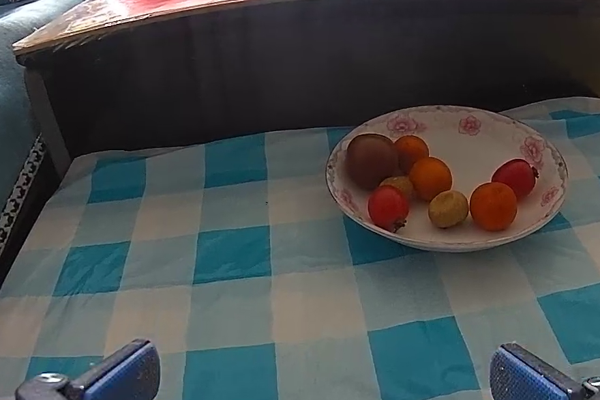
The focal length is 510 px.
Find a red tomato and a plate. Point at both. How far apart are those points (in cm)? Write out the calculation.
Red tomato: at (389, 208), depth ≈ 33.9 cm
Plate: at (473, 140), depth ≈ 42.0 cm
Difference in the image plane ≈ 10.5 cm
Depth difference = 42.0 - 33.9 = 8.1 cm
Distance = sqrt(difference in the image plane^2 + depth difference^2) = sqrt(10.5^2 + 8.1^2) = 13.3 cm
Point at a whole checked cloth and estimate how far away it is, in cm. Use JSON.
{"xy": [325, 353], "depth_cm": 29.2}
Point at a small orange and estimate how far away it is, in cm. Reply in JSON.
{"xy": [491, 202], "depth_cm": 33.2}
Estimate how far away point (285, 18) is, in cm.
39.4
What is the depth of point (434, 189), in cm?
36.3
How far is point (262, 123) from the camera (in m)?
0.460
